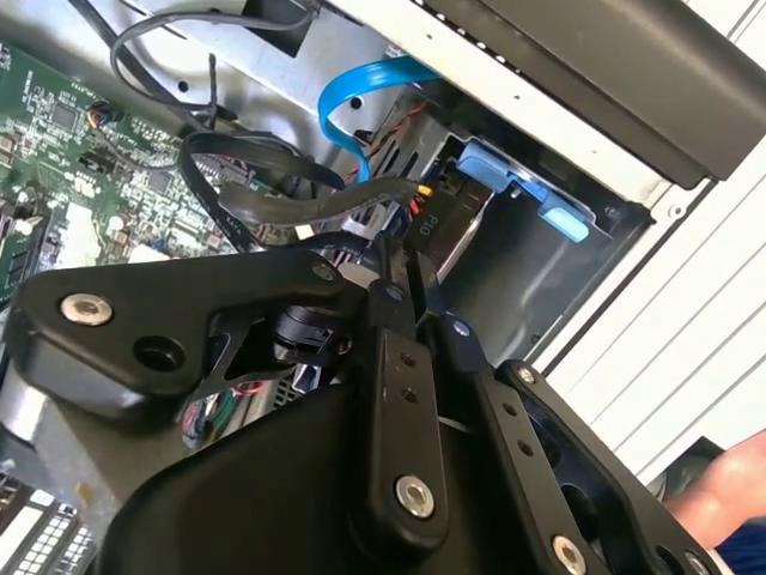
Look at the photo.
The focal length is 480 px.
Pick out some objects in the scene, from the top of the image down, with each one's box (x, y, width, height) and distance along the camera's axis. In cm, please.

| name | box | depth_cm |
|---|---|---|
| green circuit board | [0, 44, 249, 227] | 29.1 |
| blue flat cable | [318, 56, 121, 126] | 13.3 |
| black cable | [91, 125, 85, 47] | 27.8 |
| blue plastic latch | [456, 140, 59, 53] | 14.7 |
| black cable | [219, 177, 201, 49] | 14.0 |
| black cable | [369, 234, 22, 46] | 14.8 |

